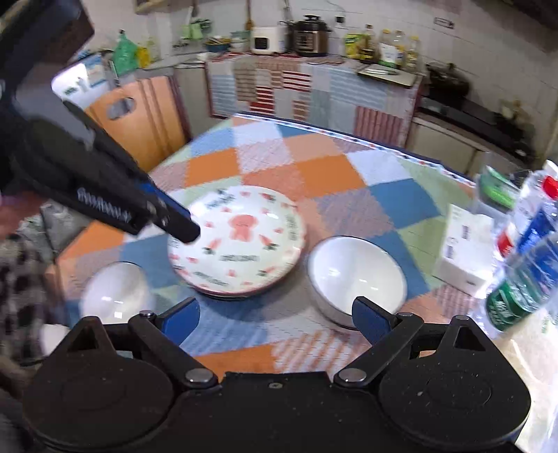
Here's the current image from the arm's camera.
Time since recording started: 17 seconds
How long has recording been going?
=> Recording has been going for 17 seconds.
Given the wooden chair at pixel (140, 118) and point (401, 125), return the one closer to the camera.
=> wooden chair at pixel (140, 118)
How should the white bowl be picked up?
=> Grip it gently by the rim.
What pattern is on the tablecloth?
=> Multicoloured patchwork squares.
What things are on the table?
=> Plates, white bowls, plastic bottles and a white box.
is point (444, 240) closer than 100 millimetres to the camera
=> Nope.
